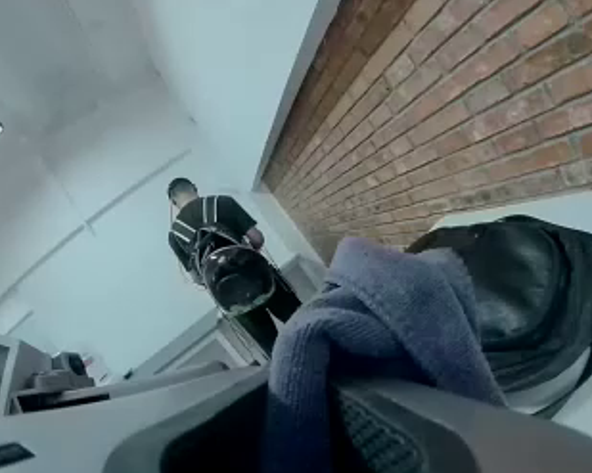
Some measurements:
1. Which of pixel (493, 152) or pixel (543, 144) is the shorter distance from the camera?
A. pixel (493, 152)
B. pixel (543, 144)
B. pixel (543, 144)
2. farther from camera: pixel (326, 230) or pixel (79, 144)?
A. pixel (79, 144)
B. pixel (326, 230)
A. pixel (79, 144)
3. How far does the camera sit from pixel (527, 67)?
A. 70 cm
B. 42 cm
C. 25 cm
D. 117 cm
B. 42 cm
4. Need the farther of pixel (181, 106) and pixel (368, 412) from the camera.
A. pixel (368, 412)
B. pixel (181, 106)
B. pixel (181, 106)
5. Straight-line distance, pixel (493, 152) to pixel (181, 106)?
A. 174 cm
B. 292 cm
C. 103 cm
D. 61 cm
B. 292 cm
